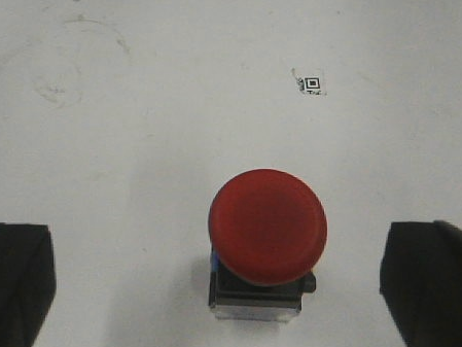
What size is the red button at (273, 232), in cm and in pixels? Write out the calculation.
Physical size ≈ 3.8 cm
Endpoints: (225, 184), (310, 269)
Size in pixels = √((310 − 225)² + (269 − 184)²) = 120 px
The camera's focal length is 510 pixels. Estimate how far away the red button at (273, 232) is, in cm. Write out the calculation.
Depth = focal length × physical size ÷ size in pixels = 510 × 3.8 ÷ 120 = 16.1 cm
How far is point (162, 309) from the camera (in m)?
0.222
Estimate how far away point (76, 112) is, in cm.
26.9
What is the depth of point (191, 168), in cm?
25.4
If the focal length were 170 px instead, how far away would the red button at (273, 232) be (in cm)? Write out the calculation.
Depth = focal length × physical size ÷ size in pixels = 170 × 3.8 ÷ 120 = 5.4 cm
